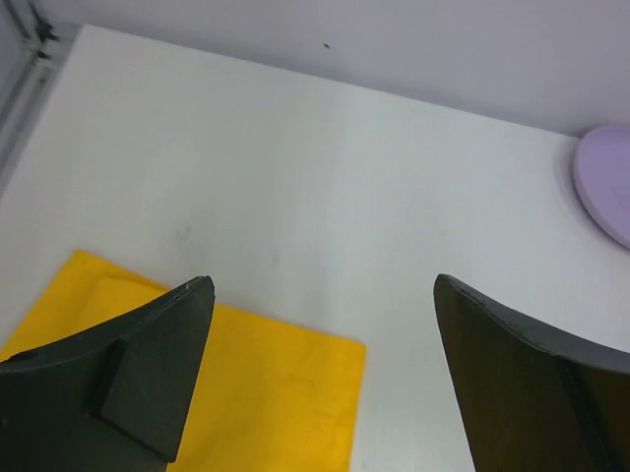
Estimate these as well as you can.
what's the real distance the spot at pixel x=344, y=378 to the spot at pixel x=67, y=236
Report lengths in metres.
0.280 m
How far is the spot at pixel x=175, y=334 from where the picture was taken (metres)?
0.112 m
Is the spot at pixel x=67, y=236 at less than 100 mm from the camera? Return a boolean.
false
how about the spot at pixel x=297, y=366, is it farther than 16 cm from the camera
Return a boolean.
true
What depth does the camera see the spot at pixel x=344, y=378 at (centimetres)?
34.5 cm
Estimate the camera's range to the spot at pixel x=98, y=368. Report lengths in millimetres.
75 mm
